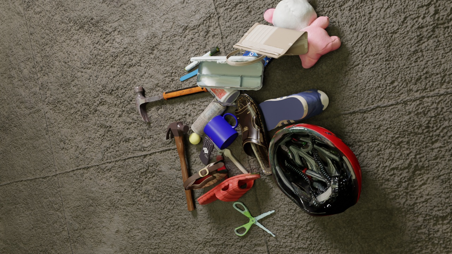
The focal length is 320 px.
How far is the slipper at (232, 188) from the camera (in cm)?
105.1
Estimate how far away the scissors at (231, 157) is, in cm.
109.5
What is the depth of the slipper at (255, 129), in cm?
99.1
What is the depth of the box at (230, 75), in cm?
94.8
